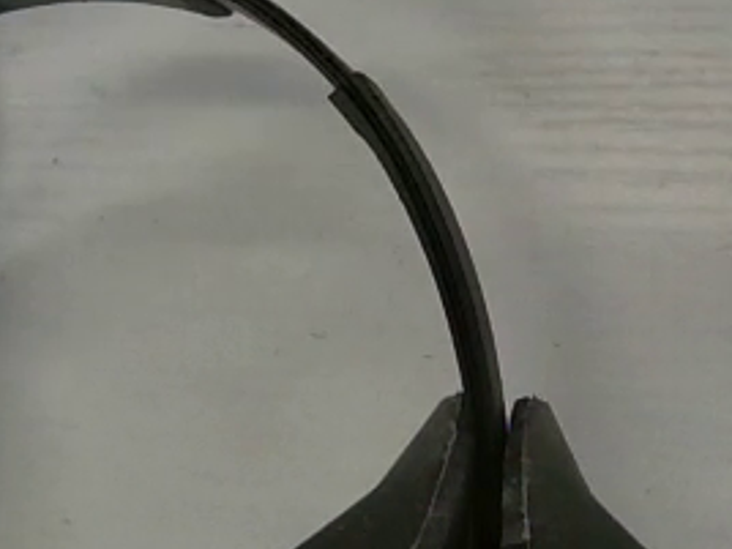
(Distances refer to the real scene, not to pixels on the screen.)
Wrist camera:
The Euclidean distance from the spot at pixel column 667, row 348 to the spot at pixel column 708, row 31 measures 56 mm.
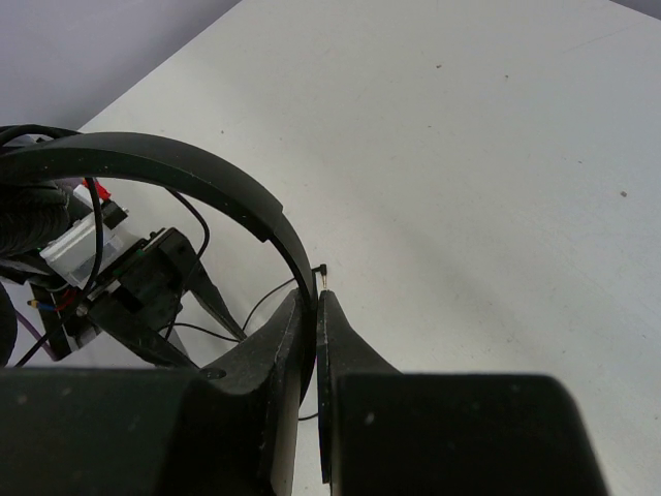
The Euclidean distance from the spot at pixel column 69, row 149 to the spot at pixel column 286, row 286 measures 384 mm.
